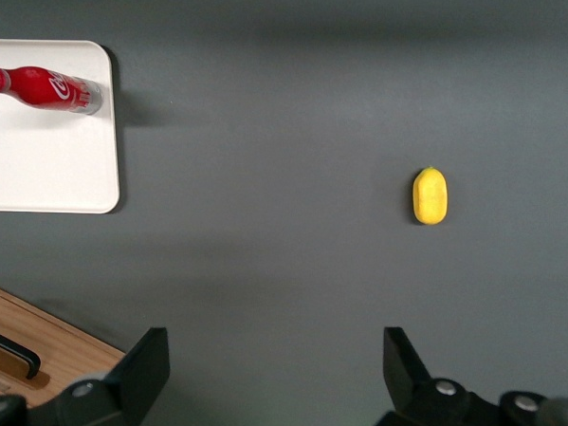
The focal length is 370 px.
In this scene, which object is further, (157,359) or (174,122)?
(174,122)

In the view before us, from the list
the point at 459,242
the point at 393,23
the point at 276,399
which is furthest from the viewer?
the point at 276,399

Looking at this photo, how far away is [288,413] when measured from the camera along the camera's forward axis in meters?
0.667

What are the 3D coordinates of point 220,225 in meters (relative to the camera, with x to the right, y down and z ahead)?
(-0.105, 0.020, 0.608)

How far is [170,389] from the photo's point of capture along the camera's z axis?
66.9cm

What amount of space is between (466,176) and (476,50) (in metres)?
0.192

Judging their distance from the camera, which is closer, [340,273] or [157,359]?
[157,359]

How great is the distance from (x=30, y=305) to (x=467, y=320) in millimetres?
758

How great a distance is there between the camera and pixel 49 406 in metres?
0.101

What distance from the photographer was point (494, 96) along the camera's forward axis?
55.1 cm

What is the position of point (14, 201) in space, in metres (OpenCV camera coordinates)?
(-0.449, -0.019, 0.616)

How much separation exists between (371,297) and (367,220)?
134mm

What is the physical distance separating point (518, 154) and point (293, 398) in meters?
0.566

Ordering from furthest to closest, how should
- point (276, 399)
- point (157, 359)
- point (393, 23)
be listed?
point (276, 399) > point (393, 23) > point (157, 359)

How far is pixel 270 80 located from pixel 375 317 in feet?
1.406

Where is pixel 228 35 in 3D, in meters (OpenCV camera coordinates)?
(-0.085, -0.270, 0.553)

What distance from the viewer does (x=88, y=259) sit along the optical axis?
24.81 inches

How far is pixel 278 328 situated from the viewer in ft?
2.092

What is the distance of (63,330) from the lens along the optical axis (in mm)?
632

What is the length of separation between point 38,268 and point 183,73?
16.38 inches

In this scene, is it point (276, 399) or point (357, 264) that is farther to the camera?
point (276, 399)

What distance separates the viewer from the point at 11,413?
3.77 inches

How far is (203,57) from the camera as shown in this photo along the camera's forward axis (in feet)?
1.840
